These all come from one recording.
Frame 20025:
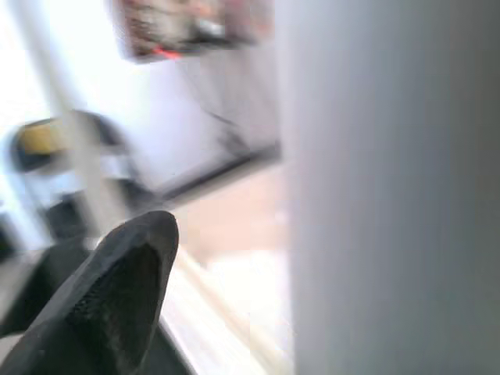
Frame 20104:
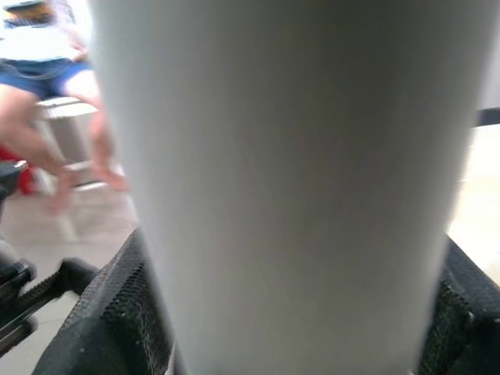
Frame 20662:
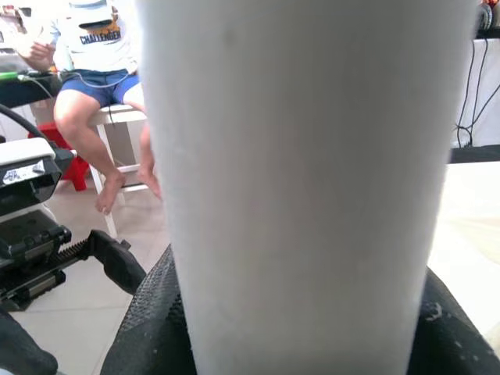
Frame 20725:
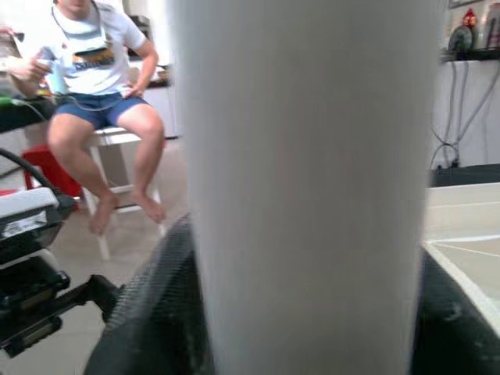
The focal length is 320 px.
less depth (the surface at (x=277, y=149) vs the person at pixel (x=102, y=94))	the surface at (x=277, y=149)
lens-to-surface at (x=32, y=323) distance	17.8 cm
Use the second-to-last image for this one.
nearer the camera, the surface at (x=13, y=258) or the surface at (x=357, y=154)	the surface at (x=357, y=154)
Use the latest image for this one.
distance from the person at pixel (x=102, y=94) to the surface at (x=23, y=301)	110.5 cm
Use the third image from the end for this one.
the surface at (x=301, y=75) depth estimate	4.2 cm
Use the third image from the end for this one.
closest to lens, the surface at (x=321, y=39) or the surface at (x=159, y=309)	the surface at (x=321, y=39)
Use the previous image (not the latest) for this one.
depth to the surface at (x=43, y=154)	18.2 cm
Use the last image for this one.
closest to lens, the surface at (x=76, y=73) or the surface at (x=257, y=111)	the surface at (x=257, y=111)
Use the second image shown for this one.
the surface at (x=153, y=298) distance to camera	6.3 cm
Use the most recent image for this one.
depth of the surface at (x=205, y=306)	6.0 cm
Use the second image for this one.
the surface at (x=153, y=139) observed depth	5.1 cm
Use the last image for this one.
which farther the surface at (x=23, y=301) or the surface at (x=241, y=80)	the surface at (x=23, y=301)
